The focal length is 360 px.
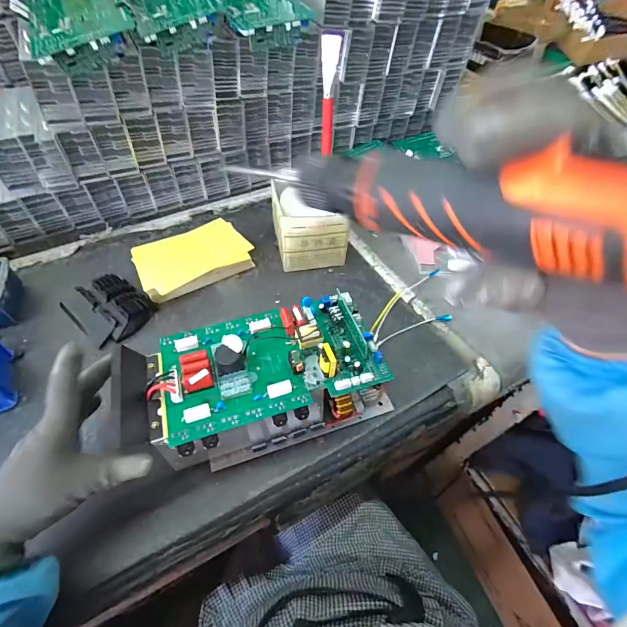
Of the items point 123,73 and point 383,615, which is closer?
point 383,615

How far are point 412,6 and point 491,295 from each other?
0.70 m

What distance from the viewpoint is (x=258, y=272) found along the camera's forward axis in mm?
596

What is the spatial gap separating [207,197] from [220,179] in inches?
1.70

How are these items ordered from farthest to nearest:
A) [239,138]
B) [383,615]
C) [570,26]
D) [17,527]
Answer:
[570,26]
[239,138]
[383,615]
[17,527]

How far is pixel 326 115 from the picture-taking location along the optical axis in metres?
0.51

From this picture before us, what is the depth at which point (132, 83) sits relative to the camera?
53.0 cm

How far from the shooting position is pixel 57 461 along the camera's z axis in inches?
11.76

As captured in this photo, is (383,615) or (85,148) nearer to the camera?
(383,615)

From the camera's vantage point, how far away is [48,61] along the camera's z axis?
1.447ft

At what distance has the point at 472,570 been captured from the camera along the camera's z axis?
0.97m

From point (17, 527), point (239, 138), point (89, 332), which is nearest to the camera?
point (17, 527)

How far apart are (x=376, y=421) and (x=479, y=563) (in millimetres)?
812

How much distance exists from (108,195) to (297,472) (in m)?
0.56

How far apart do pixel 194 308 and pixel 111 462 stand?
0.27 meters

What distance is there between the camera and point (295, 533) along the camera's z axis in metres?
0.51

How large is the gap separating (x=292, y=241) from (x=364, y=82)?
1.250 ft

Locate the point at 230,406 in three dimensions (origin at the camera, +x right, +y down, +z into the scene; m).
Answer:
(-0.080, 0.090, 0.345)

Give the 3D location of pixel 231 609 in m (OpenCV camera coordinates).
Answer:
(-0.104, 0.374, 0.453)

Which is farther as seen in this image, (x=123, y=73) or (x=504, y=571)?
(x=504, y=571)

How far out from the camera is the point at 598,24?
1.03 meters

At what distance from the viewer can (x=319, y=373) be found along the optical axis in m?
0.37

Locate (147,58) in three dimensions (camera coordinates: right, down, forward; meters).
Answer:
(-0.240, -0.368, 0.519)
